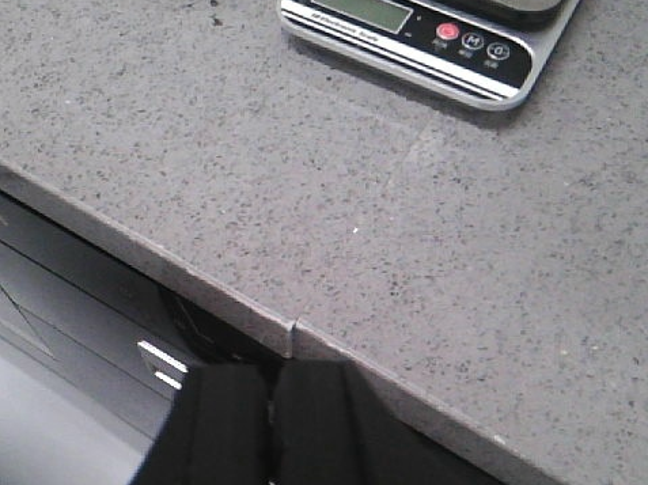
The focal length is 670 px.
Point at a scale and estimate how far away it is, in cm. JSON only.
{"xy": [450, 4], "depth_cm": 37.5}
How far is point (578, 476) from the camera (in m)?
0.267
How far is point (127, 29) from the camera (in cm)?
40.5
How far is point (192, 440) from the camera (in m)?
0.086
